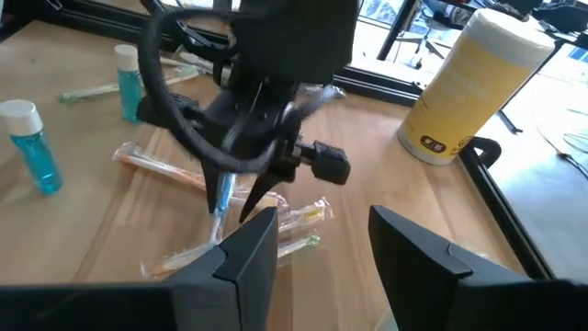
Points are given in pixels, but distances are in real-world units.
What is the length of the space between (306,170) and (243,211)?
13.4cm

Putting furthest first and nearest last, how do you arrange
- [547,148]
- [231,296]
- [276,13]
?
[547,148] → [276,13] → [231,296]

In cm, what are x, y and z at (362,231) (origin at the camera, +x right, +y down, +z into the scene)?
(7.5, 8.0, 35.8)

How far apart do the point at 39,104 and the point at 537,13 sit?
289.6cm

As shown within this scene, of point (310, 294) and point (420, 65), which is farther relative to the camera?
point (420, 65)

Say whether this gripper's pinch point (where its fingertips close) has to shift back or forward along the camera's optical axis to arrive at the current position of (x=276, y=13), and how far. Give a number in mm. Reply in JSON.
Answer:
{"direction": "forward", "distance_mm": 49}

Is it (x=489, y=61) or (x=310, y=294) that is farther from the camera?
(x=489, y=61)

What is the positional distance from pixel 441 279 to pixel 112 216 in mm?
308

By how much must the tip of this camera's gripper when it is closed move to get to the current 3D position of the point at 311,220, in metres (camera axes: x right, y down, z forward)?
(0.003, 0.044, 0.229)

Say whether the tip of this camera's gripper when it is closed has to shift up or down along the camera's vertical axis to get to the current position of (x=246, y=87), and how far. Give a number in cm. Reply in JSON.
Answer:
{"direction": "up", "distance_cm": 7.5}

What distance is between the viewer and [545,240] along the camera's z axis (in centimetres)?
175.2

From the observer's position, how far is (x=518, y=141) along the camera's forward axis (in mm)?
2520

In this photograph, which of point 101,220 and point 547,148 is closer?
point 101,220

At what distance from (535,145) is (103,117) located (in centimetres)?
316.2

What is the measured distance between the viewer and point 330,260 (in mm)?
319

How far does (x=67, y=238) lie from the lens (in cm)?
26.0

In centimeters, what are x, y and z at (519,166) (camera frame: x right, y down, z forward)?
(167.4, 1.5, 224.2)

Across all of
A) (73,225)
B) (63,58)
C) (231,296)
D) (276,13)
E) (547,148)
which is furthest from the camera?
(547,148)

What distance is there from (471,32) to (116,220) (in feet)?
1.53

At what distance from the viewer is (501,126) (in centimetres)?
262.3

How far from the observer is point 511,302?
0.145 feet

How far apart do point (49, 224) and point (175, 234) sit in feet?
0.35

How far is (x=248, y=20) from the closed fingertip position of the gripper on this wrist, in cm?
11.8

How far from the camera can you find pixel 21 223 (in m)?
0.26

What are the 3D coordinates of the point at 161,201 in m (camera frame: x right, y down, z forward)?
(-0.145, 0.039, 0.310)

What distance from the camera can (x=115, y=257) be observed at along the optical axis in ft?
0.85

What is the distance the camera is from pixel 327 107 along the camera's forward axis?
0.52 meters
